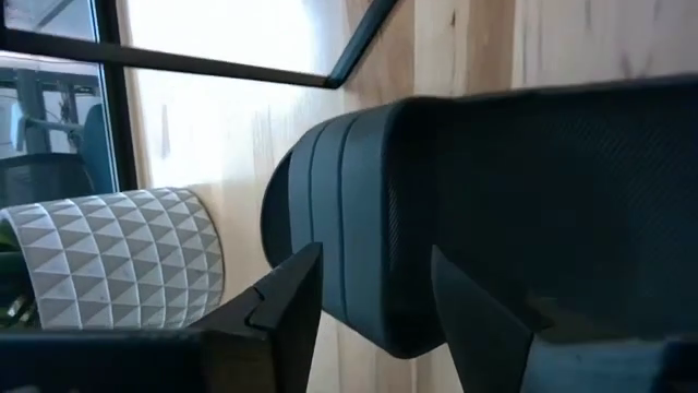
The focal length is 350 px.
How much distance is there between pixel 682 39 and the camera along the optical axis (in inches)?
4.20

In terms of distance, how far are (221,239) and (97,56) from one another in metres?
0.205

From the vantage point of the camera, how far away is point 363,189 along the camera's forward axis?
0.122 m

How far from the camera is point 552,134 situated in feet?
0.383

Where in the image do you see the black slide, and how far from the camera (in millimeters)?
(513, 207), 124 millimeters

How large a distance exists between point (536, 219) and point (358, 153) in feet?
0.216

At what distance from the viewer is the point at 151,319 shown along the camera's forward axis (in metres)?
0.257

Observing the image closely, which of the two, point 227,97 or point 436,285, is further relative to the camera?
point 227,97

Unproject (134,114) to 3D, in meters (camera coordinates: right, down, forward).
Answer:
(-0.234, -0.092, 0.378)

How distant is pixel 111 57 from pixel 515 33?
5.74 inches

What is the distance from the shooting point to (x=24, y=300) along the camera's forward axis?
8.00 inches

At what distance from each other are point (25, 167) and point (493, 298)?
232.2 centimetres

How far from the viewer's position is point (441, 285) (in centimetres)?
9.4

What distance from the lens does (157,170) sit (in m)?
0.364

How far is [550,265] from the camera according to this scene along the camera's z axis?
4.78 inches

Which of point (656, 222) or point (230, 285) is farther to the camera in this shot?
point (230, 285)

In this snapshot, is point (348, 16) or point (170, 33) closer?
point (348, 16)

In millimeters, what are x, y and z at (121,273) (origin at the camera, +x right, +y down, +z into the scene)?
(-156, 50, 237)
